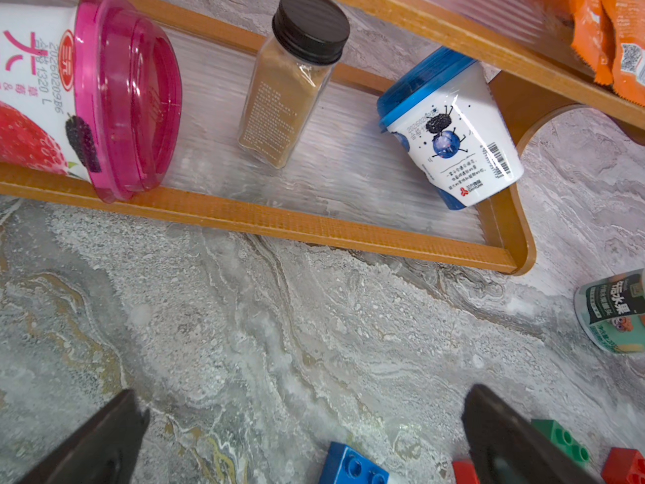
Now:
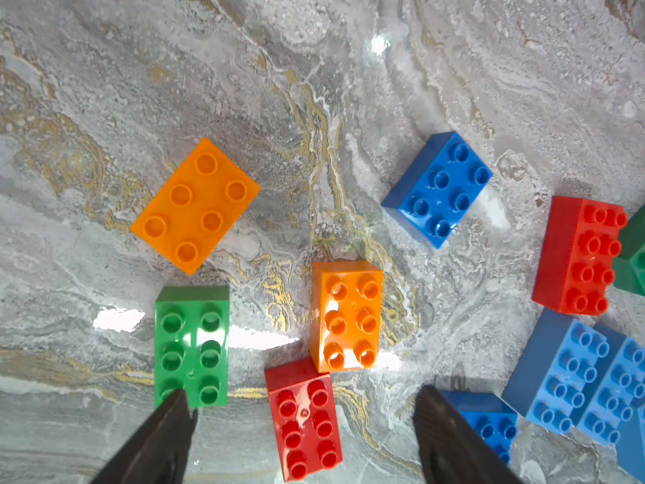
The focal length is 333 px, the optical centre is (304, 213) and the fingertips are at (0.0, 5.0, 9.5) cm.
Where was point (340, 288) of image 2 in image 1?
out of view
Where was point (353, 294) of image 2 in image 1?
out of view
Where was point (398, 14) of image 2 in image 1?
[282, 347]
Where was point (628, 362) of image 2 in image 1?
out of view
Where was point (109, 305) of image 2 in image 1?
out of view
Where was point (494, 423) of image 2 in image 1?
out of view
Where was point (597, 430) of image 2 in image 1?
out of view
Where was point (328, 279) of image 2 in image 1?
out of view
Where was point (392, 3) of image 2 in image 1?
[274, 341]
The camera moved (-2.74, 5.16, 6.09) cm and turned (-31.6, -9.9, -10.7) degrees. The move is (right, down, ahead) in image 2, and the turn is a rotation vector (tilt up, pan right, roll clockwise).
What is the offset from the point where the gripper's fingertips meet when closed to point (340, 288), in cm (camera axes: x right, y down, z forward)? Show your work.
In image 1: out of view, so can't triangulate
Depth ≈ 16.1 cm
Right of the camera ≈ 1.7 cm
Down from the camera ≈ 3.4 cm
From the fingertips = (right, down, depth) − fingertips = (1.7, 3.4, 16.1) − (0.0, 5.0, 9.5) = (1.7, -1.6, 6.6) cm
Between the fingers? no
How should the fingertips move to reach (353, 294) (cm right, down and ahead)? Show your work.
In image 1: out of view, so can't triangulate
Depth ≈ 16.3 cm
Right of the camera ≈ 2.4 cm
Down from the camera ≈ 3.7 cm
From the fingertips = (right, down, depth) − fingertips = (2.4, 3.7, 16.3) − (0.0, 5.0, 9.5) = (2.4, -1.3, 6.8) cm
Between the fingers? no
